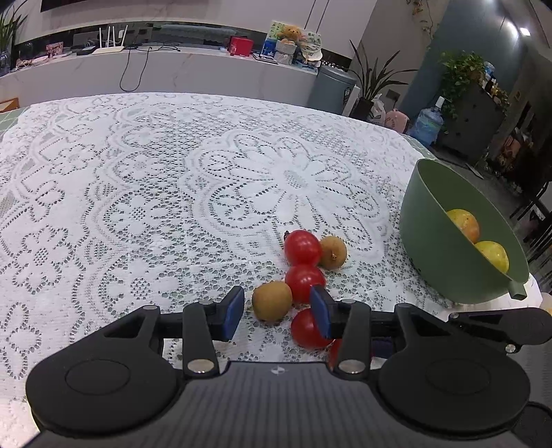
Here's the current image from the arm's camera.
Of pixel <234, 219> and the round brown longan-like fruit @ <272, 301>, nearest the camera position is the round brown longan-like fruit @ <272, 301>.
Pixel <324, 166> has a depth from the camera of 0.349 metres.
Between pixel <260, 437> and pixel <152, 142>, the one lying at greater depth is pixel <152, 142>.
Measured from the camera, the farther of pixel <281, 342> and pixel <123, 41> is pixel <123, 41>.
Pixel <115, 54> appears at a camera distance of 1.008 metres.
